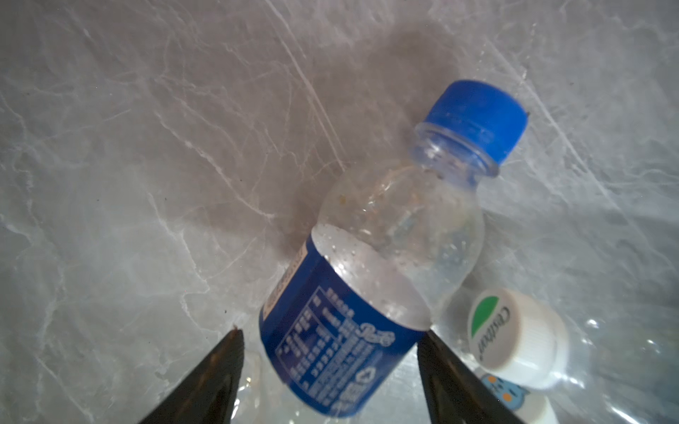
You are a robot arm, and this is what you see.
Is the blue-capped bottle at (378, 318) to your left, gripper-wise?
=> Nope.
